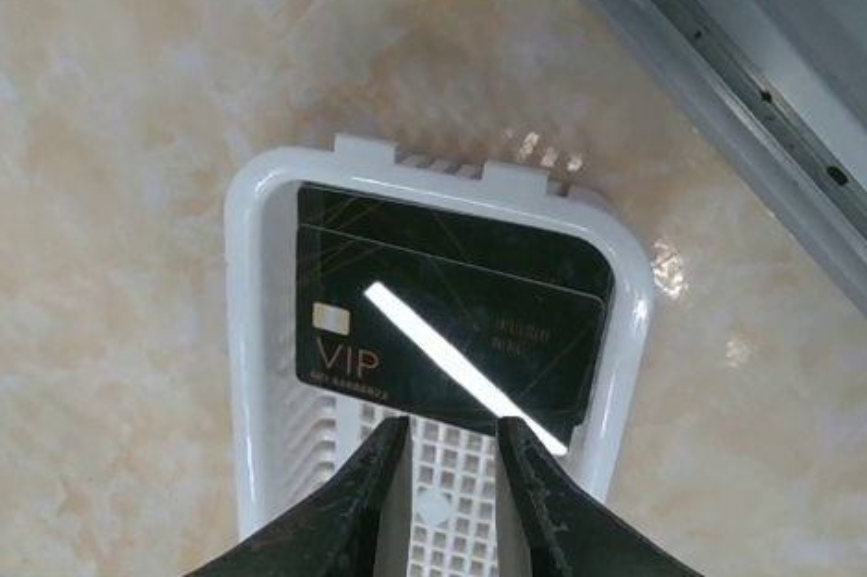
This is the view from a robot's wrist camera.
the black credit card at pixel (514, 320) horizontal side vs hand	Right
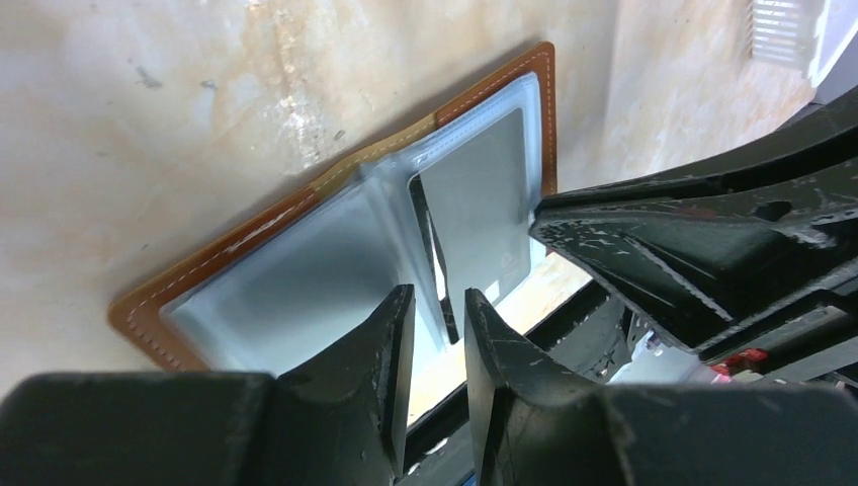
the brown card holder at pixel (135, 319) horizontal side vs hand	Left
